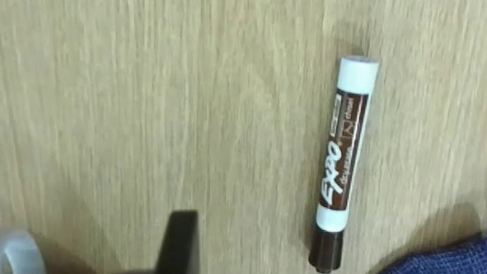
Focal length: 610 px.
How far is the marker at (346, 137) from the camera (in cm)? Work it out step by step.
Actual size ≈ 11.7 cm
Edge pixels: (326, 273), (359, 56)
Size in pixels = √((359 - 326)² + (273 - 56)²) = 219 px
Depth = focal length × actual size / size in pixels = 610 × 11.7 / 219 = 32.6 cm
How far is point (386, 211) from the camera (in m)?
0.334
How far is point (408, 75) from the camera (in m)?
0.306
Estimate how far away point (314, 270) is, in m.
0.346
